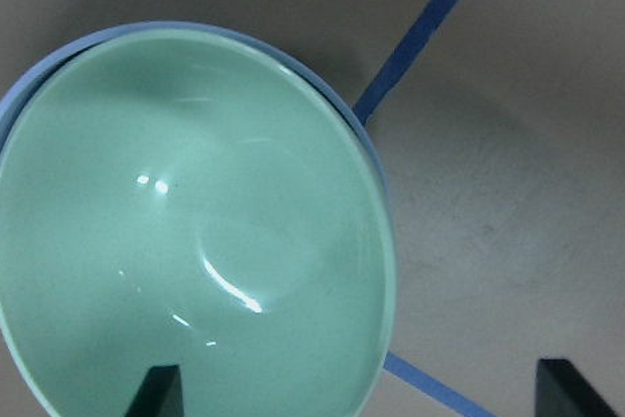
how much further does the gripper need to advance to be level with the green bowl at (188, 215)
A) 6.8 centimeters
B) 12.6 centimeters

B

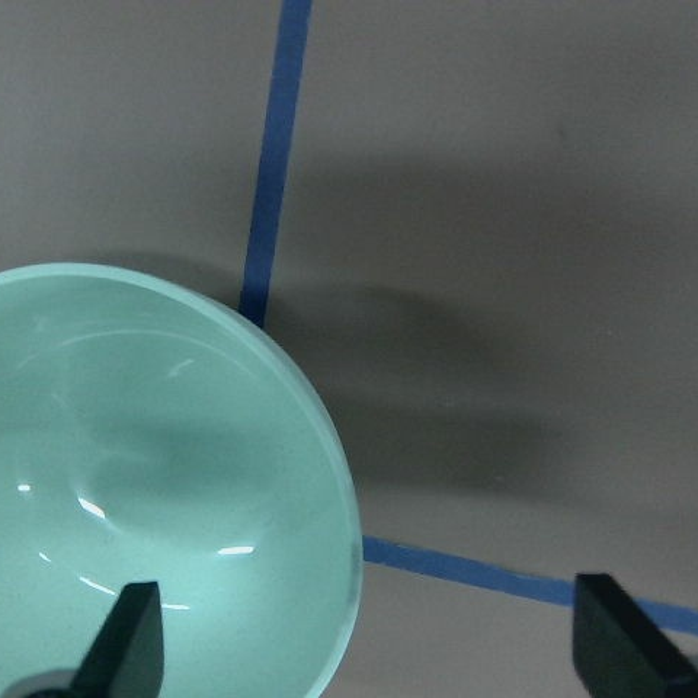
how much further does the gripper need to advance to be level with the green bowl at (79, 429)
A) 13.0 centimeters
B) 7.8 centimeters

B

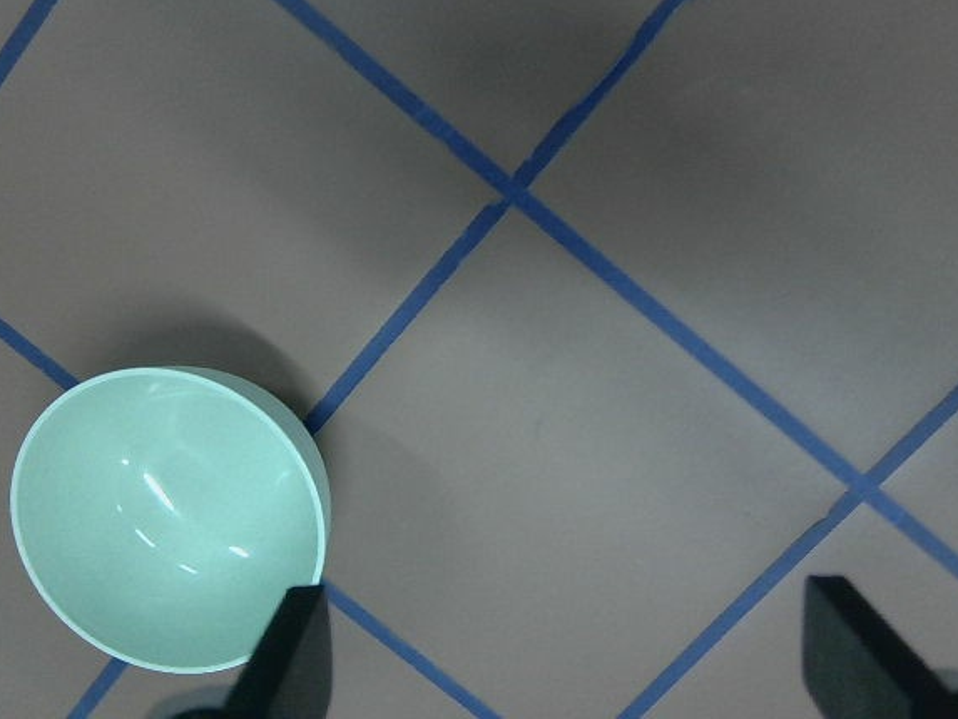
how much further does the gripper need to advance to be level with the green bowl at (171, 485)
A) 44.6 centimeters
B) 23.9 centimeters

B

